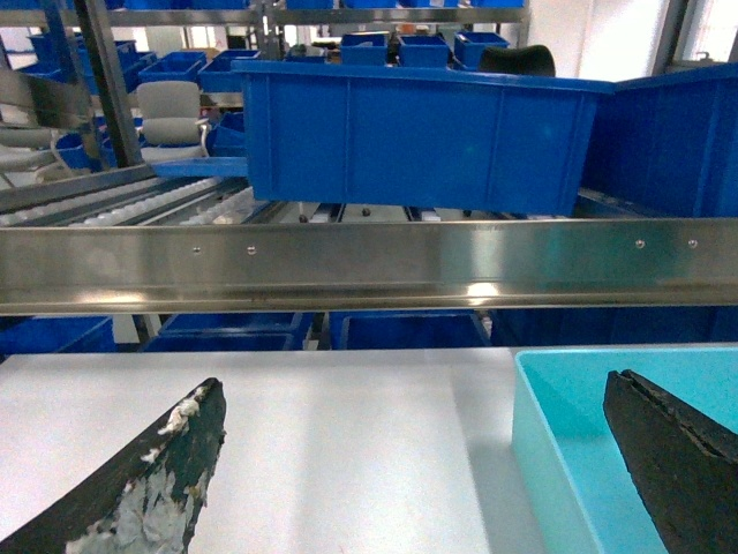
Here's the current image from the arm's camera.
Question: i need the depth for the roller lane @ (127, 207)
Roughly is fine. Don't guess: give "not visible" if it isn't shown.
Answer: About 31 in from the camera.

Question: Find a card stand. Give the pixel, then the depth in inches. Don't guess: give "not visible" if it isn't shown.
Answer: not visible

